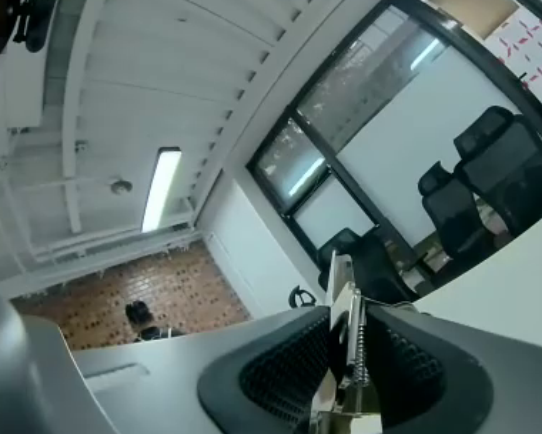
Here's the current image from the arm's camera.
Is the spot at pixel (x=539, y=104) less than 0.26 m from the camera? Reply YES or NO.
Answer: NO
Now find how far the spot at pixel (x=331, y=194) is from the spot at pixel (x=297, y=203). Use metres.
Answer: The distance is about 0.42 m.
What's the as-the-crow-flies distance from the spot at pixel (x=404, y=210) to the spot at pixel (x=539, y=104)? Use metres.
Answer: Straight line: 1.45 m.
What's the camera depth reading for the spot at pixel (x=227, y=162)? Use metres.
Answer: About 2.56 m from the camera.
